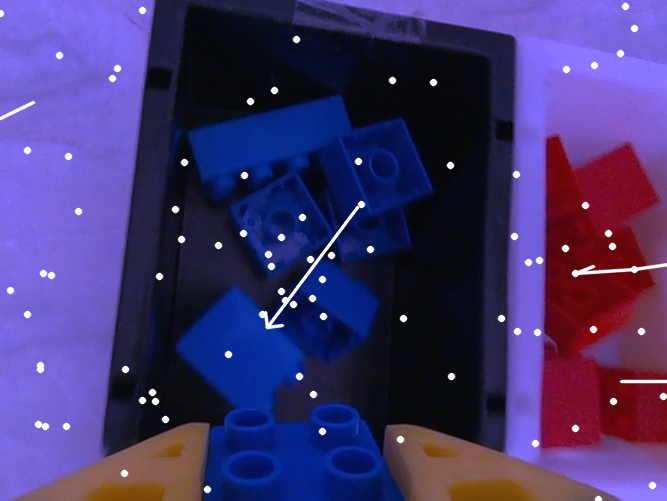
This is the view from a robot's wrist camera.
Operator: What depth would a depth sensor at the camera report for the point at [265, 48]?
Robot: 17.2 cm or so.
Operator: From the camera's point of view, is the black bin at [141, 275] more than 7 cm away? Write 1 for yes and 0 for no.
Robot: 1
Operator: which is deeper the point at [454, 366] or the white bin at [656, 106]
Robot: The white bin at [656, 106], I'd say.
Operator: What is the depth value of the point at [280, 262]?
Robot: The camera is 20.3 cm from the point at [280, 262].
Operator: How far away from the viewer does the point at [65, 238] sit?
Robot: 20.6 cm from the camera.
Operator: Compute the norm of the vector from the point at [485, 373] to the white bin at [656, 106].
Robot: Best guess: 12.9 cm.
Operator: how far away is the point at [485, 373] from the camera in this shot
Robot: The point at [485, 373] sits about 16.1 cm away.
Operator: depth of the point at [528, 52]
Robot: Approximately 17.8 cm.
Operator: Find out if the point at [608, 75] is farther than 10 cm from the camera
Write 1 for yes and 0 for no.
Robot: 1
